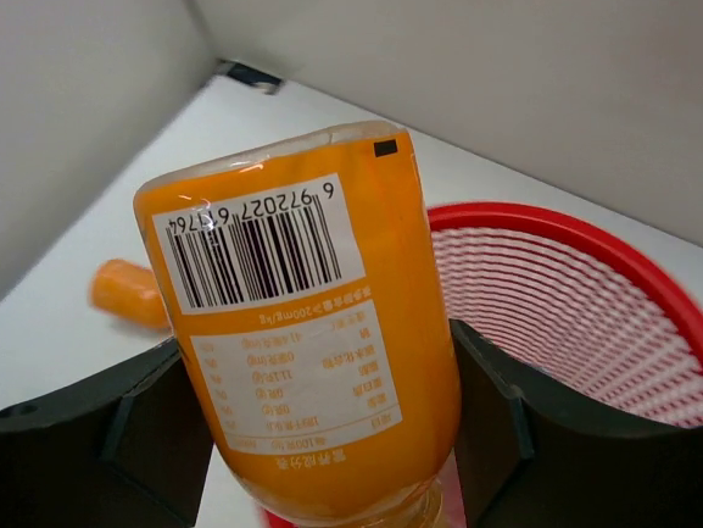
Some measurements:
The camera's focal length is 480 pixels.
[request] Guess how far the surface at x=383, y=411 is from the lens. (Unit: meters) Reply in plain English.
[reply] Estimated at 0.095 meters.
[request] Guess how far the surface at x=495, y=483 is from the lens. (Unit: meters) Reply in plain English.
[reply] Estimated at 0.091 meters.
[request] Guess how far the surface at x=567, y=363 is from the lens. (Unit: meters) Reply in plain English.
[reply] Estimated at 0.337 meters.
